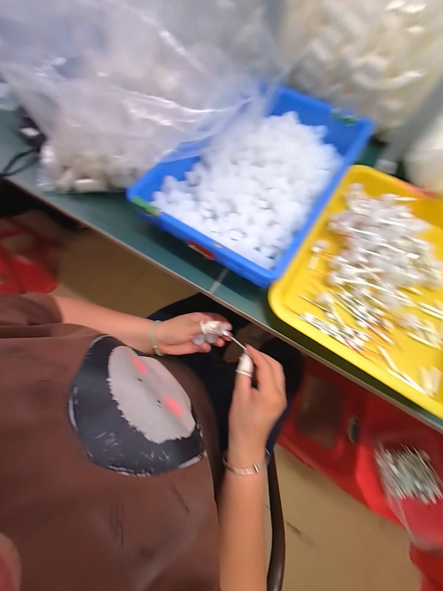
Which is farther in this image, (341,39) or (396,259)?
(341,39)

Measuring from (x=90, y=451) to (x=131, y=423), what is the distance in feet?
0.12

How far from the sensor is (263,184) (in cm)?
30.1

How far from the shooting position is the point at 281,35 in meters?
0.35

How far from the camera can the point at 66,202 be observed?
34.7cm

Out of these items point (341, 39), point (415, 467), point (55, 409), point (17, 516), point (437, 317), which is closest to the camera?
point (17, 516)

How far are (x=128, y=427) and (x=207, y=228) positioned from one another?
270 millimetres

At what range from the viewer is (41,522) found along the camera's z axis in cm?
13.7

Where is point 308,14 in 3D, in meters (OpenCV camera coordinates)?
(0.149, -0.482, 0.327)

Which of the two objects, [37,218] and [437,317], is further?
[37,218]

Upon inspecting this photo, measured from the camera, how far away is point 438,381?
0.24m

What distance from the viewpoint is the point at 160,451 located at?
19.1 centimetres

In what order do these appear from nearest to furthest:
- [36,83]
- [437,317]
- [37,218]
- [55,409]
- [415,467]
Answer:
[55,409], [36,83], [437,317], [415,467], [37,218]

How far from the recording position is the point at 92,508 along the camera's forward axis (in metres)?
0.15

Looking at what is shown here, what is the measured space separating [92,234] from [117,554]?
132.8 cm

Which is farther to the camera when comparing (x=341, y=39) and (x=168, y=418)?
(x=341, y=39)

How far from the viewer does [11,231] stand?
1013 millimetres

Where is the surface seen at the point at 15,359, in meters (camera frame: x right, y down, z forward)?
(-0.184, 0.057, 0.169)

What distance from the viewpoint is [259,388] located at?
0.26 metres

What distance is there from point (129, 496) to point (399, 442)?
0.55 m

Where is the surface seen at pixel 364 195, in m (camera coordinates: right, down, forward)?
(0.243, -0.170, 0.321)

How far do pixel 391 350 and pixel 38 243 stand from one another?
1.58 metres

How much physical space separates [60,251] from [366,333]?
1462 mm
